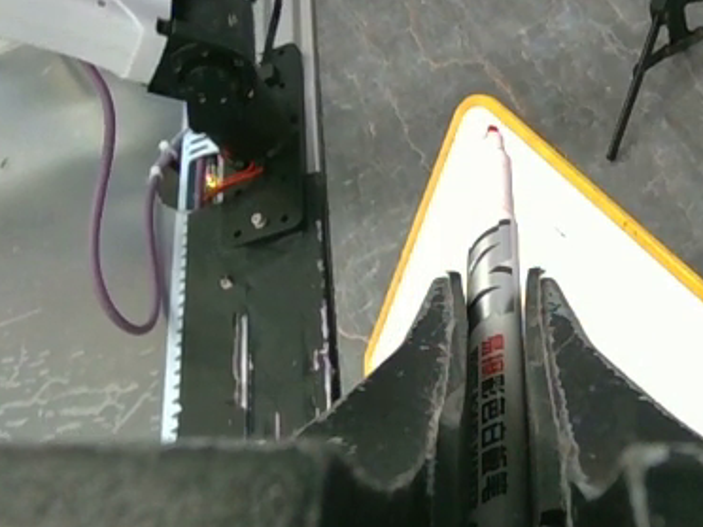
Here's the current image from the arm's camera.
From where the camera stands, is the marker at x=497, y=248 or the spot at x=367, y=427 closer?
the spot at x=367, y=427
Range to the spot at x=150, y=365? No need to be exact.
64 cm
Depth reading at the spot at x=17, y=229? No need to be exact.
78 cm
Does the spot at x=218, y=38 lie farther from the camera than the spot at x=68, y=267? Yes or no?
no
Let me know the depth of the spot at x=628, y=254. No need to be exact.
34 cm
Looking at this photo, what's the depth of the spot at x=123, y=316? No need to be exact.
68 cm
